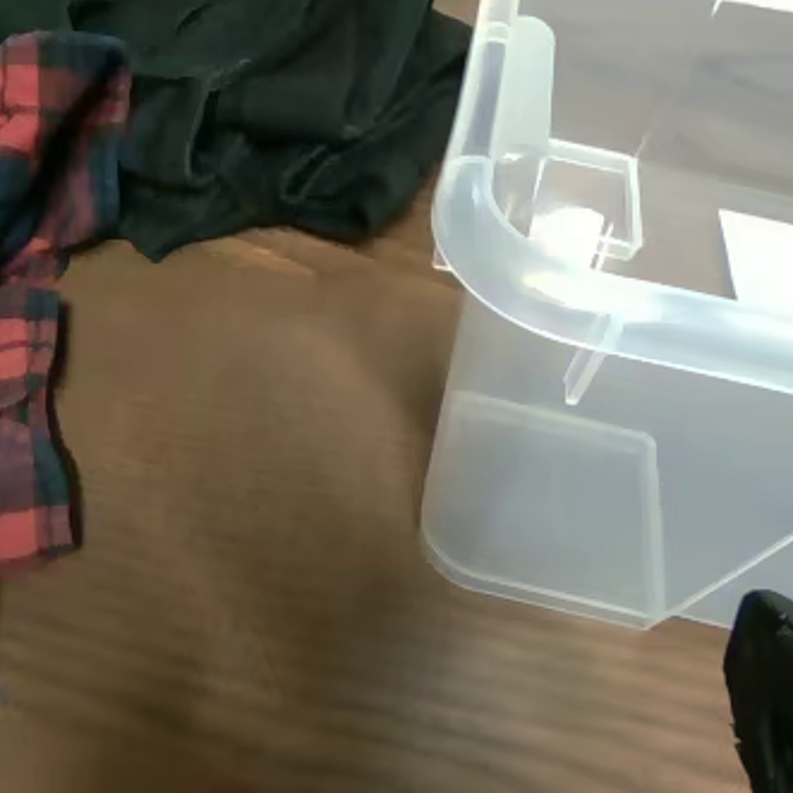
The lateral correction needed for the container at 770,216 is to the right.
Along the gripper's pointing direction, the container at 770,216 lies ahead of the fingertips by 29 cm.
